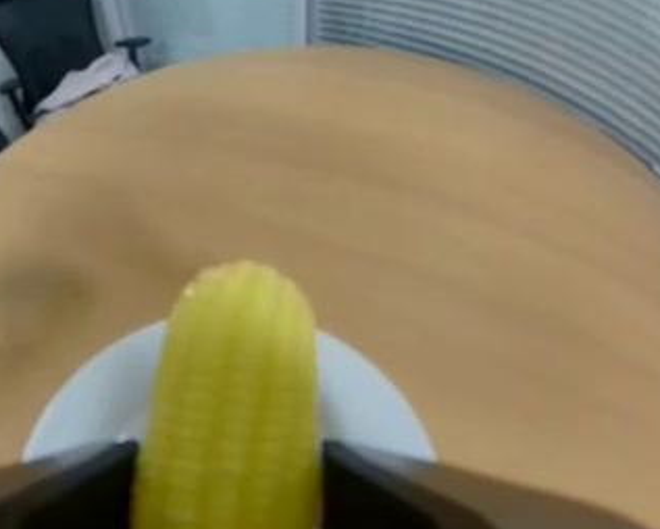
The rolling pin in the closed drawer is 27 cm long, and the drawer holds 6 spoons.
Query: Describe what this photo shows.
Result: A yellow ear of corn is in the foreground, between the dark fingers of a gripper, with a round white plate behind and below it. They are over a light brown table with a curved edge. In the background there is a dark chair with a pale cloth-like item on it, and a grey ridged surface at the top right.
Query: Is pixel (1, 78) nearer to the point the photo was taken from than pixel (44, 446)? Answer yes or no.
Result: No.
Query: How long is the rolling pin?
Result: 27 cm
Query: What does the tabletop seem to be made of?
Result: It seems to be made of wood or a wood-look laminate.
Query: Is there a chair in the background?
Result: Yes, there is a dark chair at the top left.
